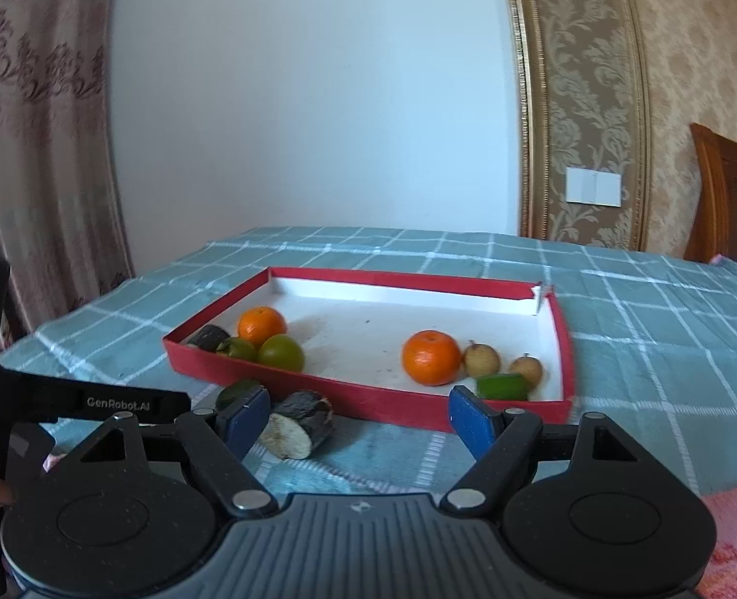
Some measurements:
Seen from the camera, point (112, 293) lies at a depth of 0.496 m.
Seen from the camera, point (295, 69) lies at a depth of 0.825 m.
Seen from the camera, point (334, 228) lies at a depth of 0.769 m.
Seen from the camera, point (118, 346) lies at a depth of 0.332 m.
Seen from the camera, point (199, 74) lies at a depth of 0.836 m.
Seen from the camera, point (413, 163) lies at a depth of 0.898 m.
The estimated distance from point (334, 228) to point (112, 293) is 0.464 m.
A straight line from point (413, 163) to point (118, 346) would be 0.796 m long.
